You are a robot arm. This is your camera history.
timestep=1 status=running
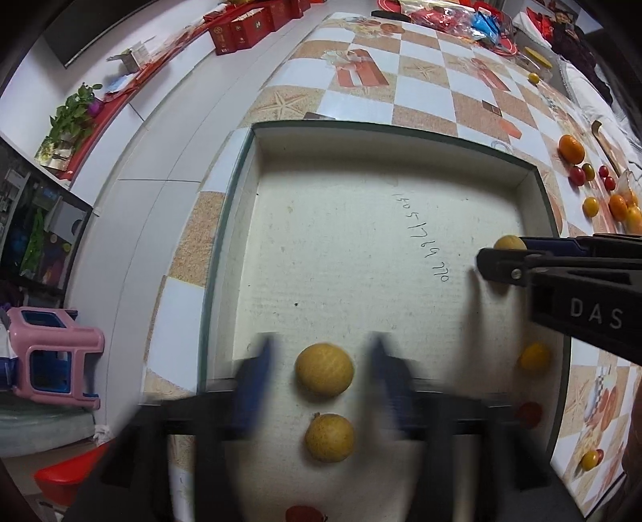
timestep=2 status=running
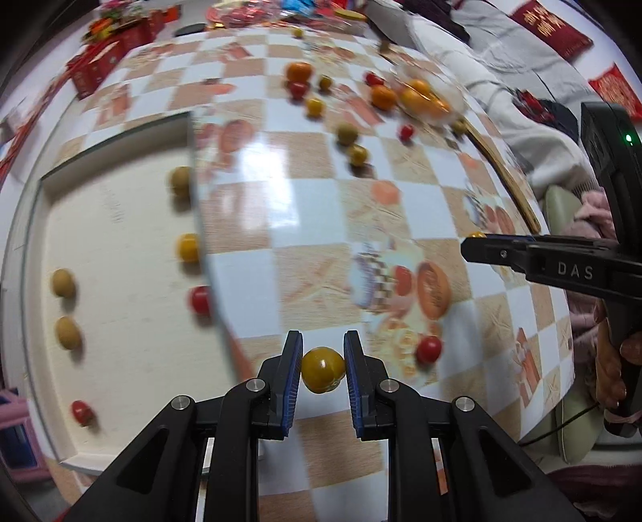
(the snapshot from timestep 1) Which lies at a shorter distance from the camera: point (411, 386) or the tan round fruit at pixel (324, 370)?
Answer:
point (411, 386)
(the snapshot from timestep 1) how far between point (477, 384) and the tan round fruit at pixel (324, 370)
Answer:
9.7 cm
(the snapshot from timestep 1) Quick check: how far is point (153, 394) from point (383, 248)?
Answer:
17.9 cm
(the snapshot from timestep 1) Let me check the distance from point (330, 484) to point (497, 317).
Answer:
14.6 cm
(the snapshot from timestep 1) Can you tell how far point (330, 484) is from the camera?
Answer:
10.8 cm
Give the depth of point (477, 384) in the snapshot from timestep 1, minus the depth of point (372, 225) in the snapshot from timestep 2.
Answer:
-9.6 cm
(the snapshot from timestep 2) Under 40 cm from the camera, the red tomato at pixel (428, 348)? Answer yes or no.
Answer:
yes
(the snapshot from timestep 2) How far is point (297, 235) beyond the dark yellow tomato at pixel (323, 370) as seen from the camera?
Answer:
9.3 cm
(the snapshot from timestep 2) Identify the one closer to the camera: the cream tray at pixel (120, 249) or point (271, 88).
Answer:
the cream tray at pixel (120, 249)
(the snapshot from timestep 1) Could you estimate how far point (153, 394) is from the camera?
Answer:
12.3 cm
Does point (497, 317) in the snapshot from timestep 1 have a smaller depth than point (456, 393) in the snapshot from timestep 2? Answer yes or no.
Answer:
yes
